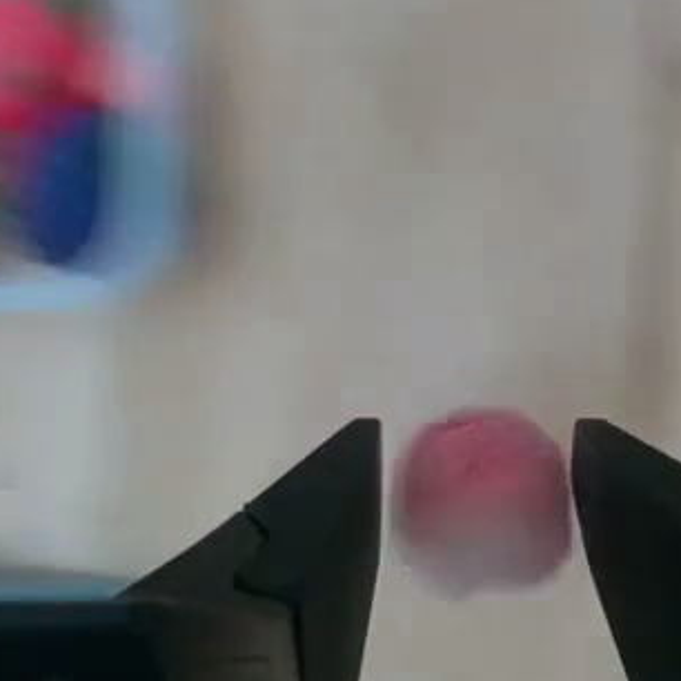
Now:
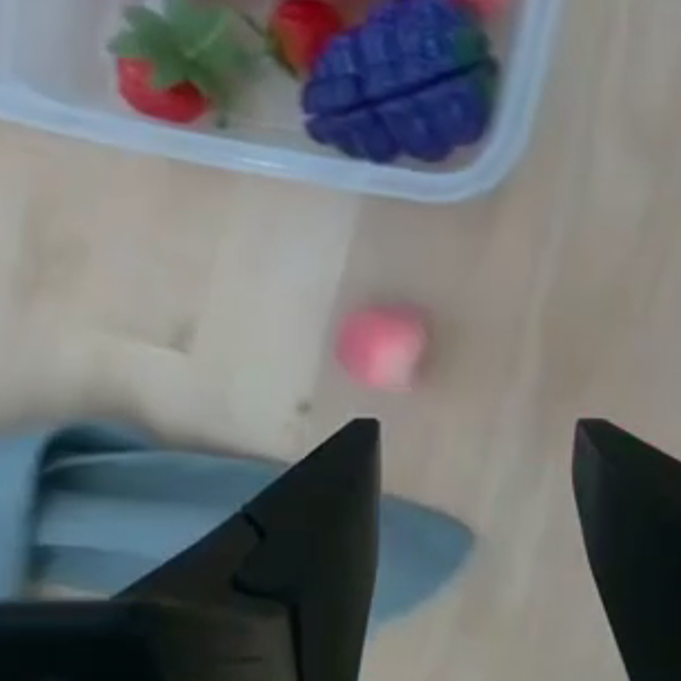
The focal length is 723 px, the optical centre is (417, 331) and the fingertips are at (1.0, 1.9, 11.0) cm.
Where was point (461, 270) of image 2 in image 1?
[202, 341]
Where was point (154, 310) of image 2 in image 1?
out of view
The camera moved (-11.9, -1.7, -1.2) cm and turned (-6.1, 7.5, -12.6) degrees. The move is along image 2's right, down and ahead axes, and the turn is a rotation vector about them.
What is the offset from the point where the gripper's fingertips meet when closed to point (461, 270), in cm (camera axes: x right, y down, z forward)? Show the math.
Same point in image 1: (202, 341)
Lens distortion: small
With the camera's turn undone = (202, 341) rotated by (6.1, -7.5, 12.6) degrees = (105, 202)
Parallax in x = 105 - 461 = -356 px
Pixels from centre = 105 - 417 = -312 px
Depth = (focal length * move right - pixels from centre * move ahead) / parallax = (723 * (-11.9) - (-312) * (-1.2)) / (-356) = (-8603.7 - 374.4) / (-356) = -8978.1 / (-356) = 25.2 cm
Right of the camera = (x - centre x) * depth / focal length = (461 - 417) * 25.2 / 723 = 1.5 cm
Down from the camera = (y - centre y) * depth / focal length = (270 - 331) * 25.2 / 723 = -2.1 cm
Offset = (right, down, depth) - fingertips = (1.5, -2.1, 25.2) - (1.0, 1.9, 11.0) = (0.5, -4.0, 14.2) cm
Would closing now pinch that exact spot? no
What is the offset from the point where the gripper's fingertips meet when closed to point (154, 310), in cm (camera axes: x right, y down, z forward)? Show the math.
Same point in image 1: out of view, so can't triangulate
Depth by eye ~ 26.3 cm
Right of the camera = (x - centre x) * depth / focal length = (154 - 417) * 26.3 / 723 = -9.6 cm
Down from the camera = (y - centre y) * depth / focal length = (310 - 331) * 26.3 / 723 = -0.8 cm
Offset = (right, down, depth) - fingertips = (-9.6, -0.8, 26.3) - (1.0, 1.9, 11.0) = (-10.6, -2.7, 15.3) cm
Would closing now pinch that exact spot? no
